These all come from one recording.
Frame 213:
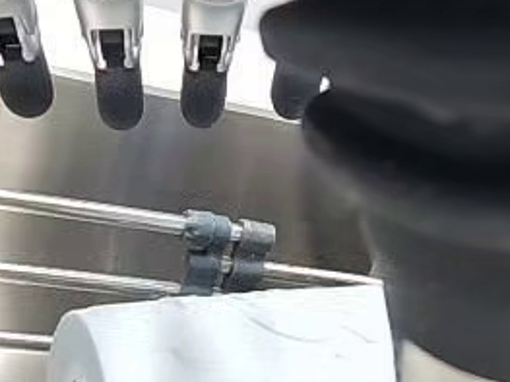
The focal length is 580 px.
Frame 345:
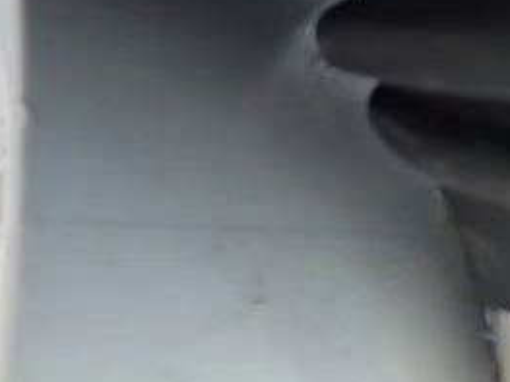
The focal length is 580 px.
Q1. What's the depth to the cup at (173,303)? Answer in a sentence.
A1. Relative to the camera, the cup at (173,303) sits at a depth of 66 mm.

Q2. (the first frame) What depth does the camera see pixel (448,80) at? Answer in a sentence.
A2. Looking through the camera, pixel (448,80) is about 54 mm away.

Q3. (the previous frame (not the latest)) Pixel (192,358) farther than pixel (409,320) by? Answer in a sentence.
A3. Along the viewing axis, pixel (192,358) lies beyond pixel (409,320) by 68 mm.

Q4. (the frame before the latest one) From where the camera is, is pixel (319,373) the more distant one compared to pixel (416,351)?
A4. Yes

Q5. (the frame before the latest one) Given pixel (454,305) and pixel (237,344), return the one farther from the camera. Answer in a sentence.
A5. Between pixel (237,344) and pixel (454,305), the one that lies farther from the camera is pixel (237,344).

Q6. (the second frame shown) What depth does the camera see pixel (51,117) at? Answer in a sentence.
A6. From where the picture was taken, pixel (51,117) is about 65 mm away.

